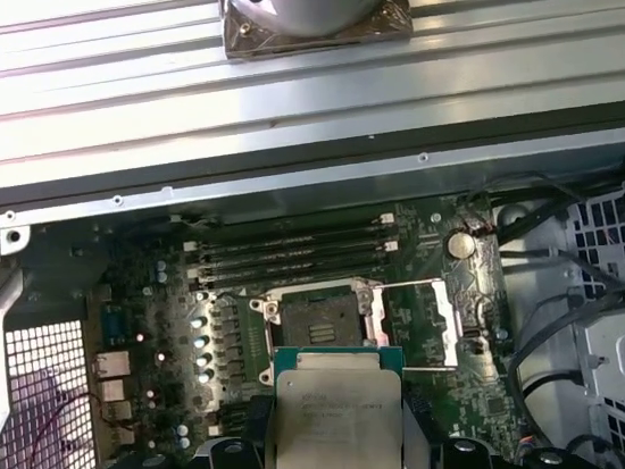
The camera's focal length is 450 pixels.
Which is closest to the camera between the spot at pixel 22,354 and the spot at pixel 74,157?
the spot at pixel 22,354
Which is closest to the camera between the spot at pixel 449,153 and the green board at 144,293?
the spot at pixel 449,153
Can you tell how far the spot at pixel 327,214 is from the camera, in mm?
approximately 347 millimeters
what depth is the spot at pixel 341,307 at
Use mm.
approximately 339 millimeters
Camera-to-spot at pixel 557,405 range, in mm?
approximately 346 millimeters
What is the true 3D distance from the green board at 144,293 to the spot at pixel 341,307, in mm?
approximately 150 millimeters
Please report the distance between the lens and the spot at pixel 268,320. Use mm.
approximately 338 millimeters
